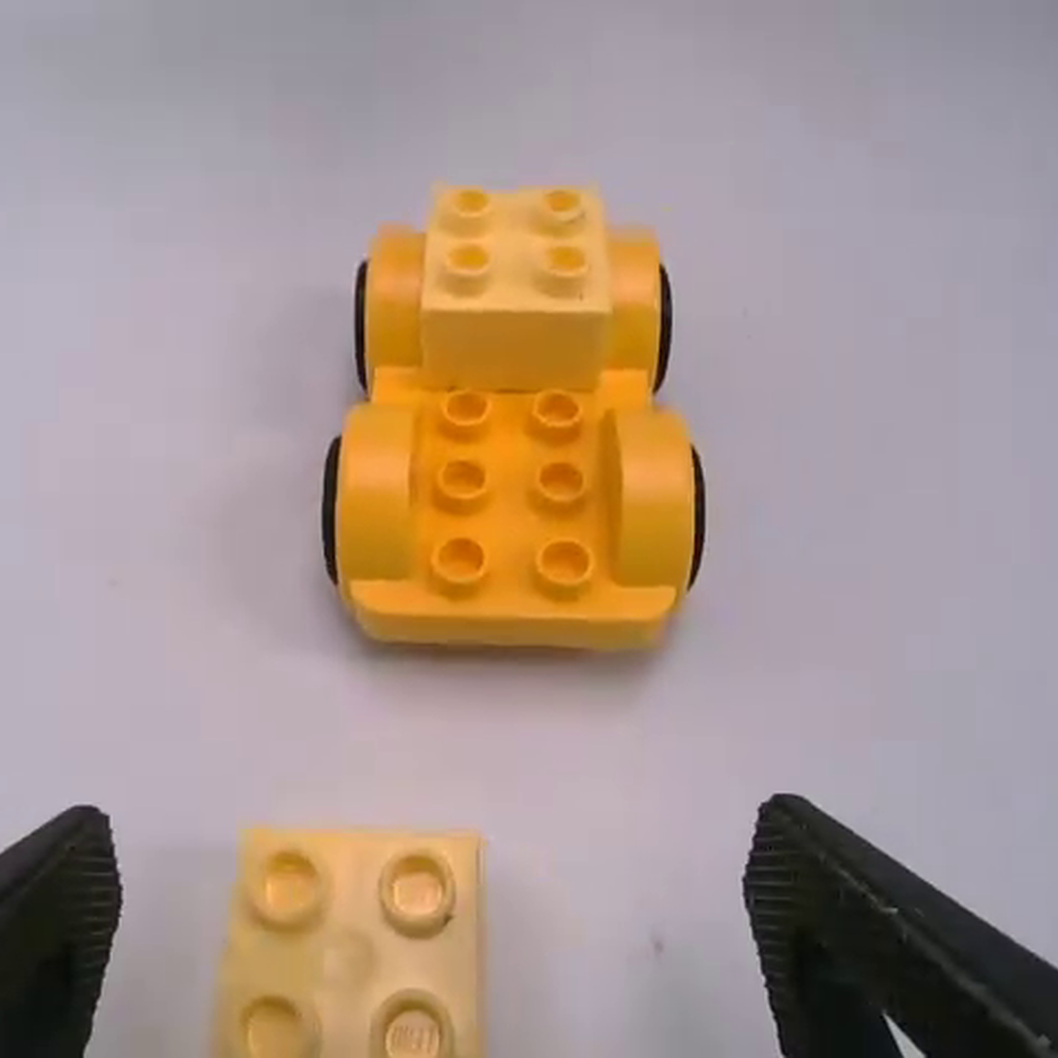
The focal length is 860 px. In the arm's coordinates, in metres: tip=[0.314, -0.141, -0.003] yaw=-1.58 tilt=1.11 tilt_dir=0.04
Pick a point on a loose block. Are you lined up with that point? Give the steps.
Loose block: at (349, 959)
Where the gripper would land if lowered vertically: (445, 885)
Gap right in the image ~ -0.011 m
Gap up in the image ~ -0.009 m
Image right, in the arm's axes = (cos(yaw), sin(yaw)) = (cos(-1.58), sin(-1.58)) = (-0.009, -1.000)
Image up, in the arm's axes = (-sin(yaw), cos(yaw)) = (1.000, -0.009)
Move = gap right * image right + gap up * image up = -0.011 * (-0.009, -1.000) + (-0.009) * (1.000, -0.009) = (-0.009, 0.011) m
New position = tip + move = (0.314, -0.141) + (-0.009, 0.011) = (0.305, -0.130) m
Length of the move = sqrt((-0.009)**2 + 0.011**2) = 0.014 m
Lined up (within 0.02 m)? 0.014 < 0.02, so yes
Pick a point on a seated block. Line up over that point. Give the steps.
Seated block: at (516, 331)
Where the gripper would land if lowered vertically: (445, 885)
Gap right in the image ~ 0.014 m
Gap up in the image ~ 0.086 m
Image right, in the arm's axes = (cos(yaw), sin(yaw)) = (cos(-1.58), sin(-1.58)) = (-0.009, -1.000)
Image up, in the arm's axes = (-sin(yaw), cos(yaw)) = (1.000, -0.009)
Move = gap right * image right + gap up * image up = 0.014 * (-0.009, -1.000) + 0.086 * (1.000, -0.009) = (0.086, -0.015) m
New position = tip + move = (0.314, -0.141) + (0.086, -0.015) = (0.400, -0.156) m
Length of the move = sqrt(0.086**2 + (-0.015)**2) = 0.087 m
Already lined up (within 0.02 m)? 0.087 >= 0.02, so no
